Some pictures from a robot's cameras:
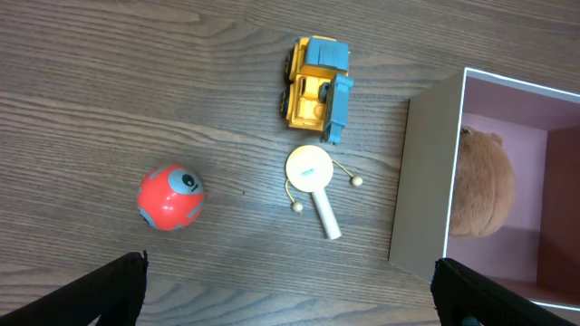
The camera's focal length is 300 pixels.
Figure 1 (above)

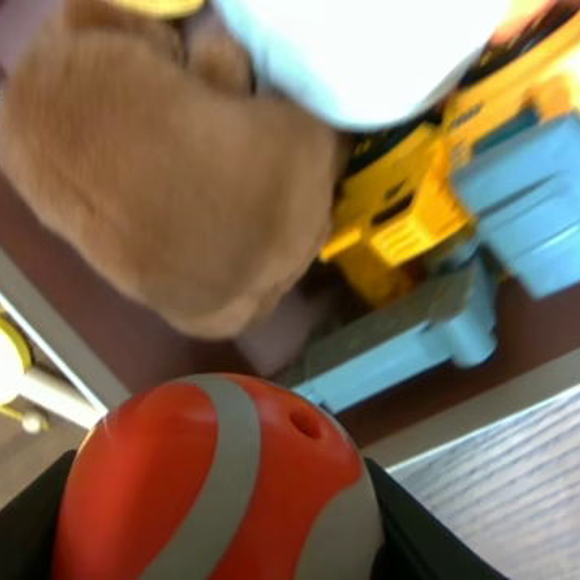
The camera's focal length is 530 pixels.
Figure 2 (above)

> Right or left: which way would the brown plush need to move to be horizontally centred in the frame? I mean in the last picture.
right
